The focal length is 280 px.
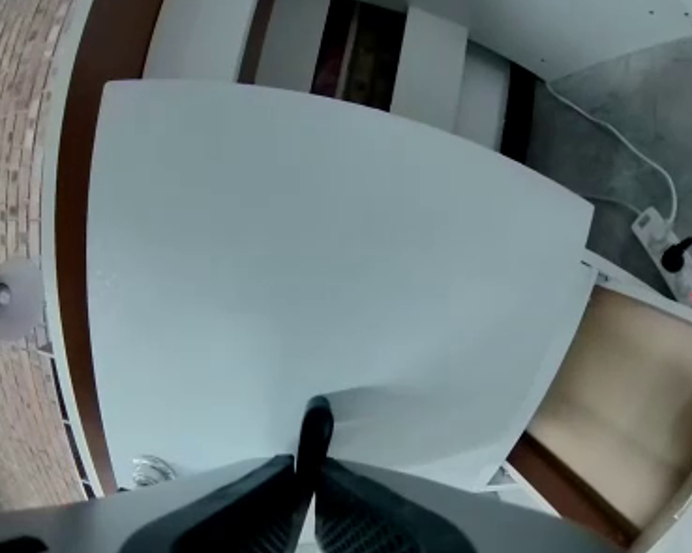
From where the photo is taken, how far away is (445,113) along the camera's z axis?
59.4cm

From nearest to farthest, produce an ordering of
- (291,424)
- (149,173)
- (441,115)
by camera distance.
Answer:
(149,173)
(291,424)
(441,115)

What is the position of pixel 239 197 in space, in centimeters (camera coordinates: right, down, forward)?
(-3.5, -2.7, 8.9)

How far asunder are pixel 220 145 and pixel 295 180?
2.8cm

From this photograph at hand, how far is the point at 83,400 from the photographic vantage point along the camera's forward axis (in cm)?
15.0

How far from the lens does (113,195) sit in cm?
7.7

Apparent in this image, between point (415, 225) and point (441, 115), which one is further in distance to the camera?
point (441, 115)

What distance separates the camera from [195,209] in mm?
87

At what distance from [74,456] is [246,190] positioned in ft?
4.110

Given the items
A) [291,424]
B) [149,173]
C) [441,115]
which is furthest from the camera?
[441,115]

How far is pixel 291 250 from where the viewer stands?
9.5cm

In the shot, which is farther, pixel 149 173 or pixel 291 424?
pixel 291 424

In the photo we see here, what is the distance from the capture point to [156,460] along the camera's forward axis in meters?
0.092

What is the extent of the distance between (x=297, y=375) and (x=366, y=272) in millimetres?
46

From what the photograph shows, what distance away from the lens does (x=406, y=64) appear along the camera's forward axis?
1.835ft

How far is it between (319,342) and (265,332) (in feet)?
0.066

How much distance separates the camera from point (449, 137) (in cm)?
9.6

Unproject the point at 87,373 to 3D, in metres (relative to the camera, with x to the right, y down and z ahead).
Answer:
(-0.199, 0.071, 0.157)

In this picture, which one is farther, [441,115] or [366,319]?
[441,115]

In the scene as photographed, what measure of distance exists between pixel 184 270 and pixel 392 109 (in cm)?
62.0

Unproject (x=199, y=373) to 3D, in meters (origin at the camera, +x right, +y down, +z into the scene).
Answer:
(-0.054, 0.036, 0.092)

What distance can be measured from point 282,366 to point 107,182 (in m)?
0.091

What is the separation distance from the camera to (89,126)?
129 mm
